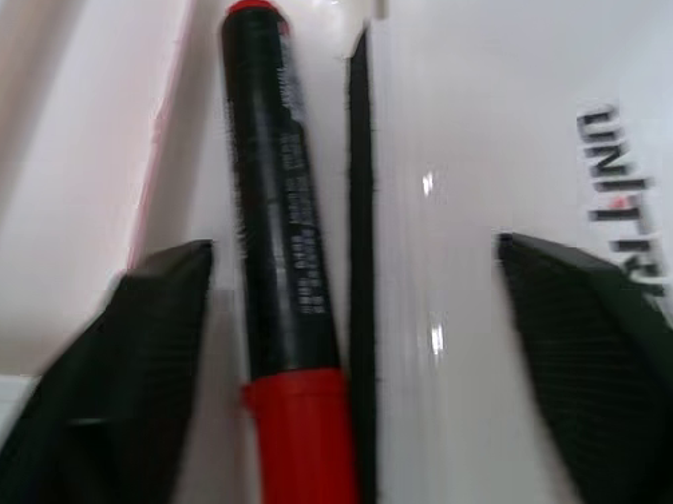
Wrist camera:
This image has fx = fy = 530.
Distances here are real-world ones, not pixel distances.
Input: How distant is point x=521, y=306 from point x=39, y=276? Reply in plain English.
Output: Straight-line distance, point x=39, y=276 to point x=521, y=306: 0.093 metres.
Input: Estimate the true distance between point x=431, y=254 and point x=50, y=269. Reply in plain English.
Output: Point x=431, y=254 and point x=50, y=269 are 0.078 metres apart.
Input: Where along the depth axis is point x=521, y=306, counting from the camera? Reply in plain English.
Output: Relative to the camera, point x=521, y=306 sits at a depth of 0.099 metres.
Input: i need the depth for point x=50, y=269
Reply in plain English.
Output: From where the picture was taken, point x=50, y=269 is about 0.102 metres away.
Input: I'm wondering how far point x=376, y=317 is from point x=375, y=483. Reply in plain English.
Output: The distance separating point x=375, y=483 and point x=376, y=317 is roughly 0.031 metres.
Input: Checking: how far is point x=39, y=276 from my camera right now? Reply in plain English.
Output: The distance between the camera and point x=39, y=276 comes out to 0.101 metres.
